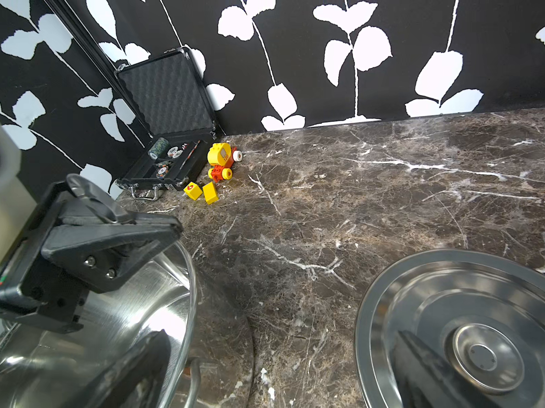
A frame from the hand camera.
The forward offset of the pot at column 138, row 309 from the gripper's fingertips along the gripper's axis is 17 centimeters.
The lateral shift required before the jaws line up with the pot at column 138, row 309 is 20 centimeters left.
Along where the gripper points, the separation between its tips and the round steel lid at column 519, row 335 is 10 centimeters.
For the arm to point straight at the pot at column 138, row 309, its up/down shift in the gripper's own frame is 18 centimeters down.
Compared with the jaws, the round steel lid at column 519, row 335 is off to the right.
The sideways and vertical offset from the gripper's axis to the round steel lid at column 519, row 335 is 26 centimeters right and 13 centimeters down.
